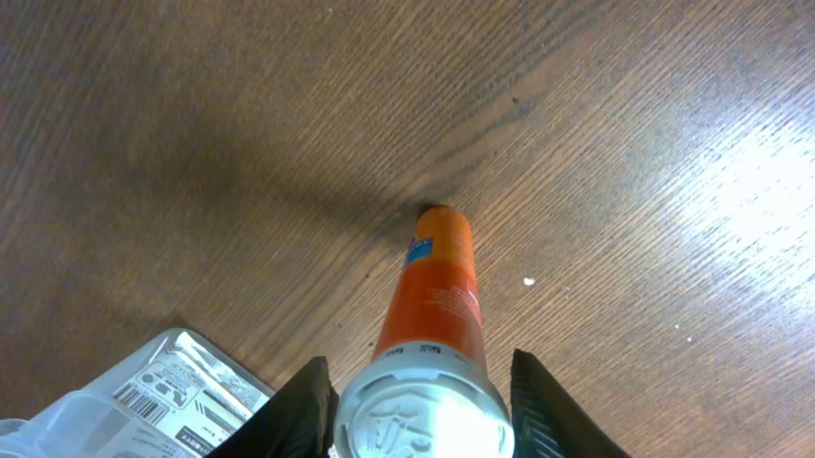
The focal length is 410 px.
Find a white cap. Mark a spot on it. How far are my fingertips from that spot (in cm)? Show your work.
Where the fingertips would meet: pixel (402, 379), depth ≈ 9.5 cm
White cap: pixel (423, 409), depth ≈ 7.4 cm
Ahead = object depth - fingertip depth = 7.4 - 9.5 = -2.1 cm
Right of the fingertips ≈ 0.4 cm
Down from the fingertips ≈ -0.2 cm
Distance = √(ahead² + right² + down²) = √((-2.1)² + 0.4² + (-0.2)²) = 2.1 cm
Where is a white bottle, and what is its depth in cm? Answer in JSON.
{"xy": [171, 401], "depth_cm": 19.3}
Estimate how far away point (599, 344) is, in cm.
21.3
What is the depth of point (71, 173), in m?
0.220
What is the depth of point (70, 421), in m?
0.158
